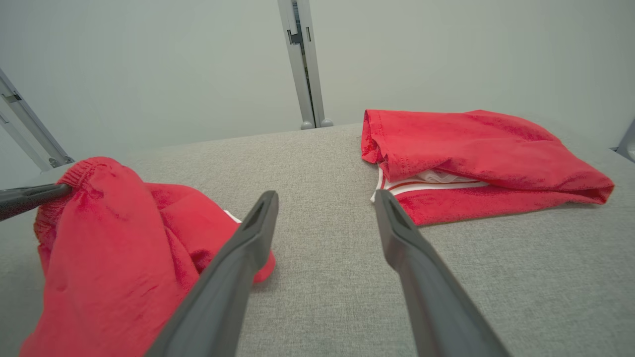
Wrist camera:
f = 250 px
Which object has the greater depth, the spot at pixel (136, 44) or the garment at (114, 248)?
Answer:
the spot at pixel (136, 44)
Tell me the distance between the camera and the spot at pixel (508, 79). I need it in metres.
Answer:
approximately 0.686 metres
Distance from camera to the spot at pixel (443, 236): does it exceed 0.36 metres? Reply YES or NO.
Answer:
NO
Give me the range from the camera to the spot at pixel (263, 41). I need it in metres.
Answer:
approximately 0.678 metres
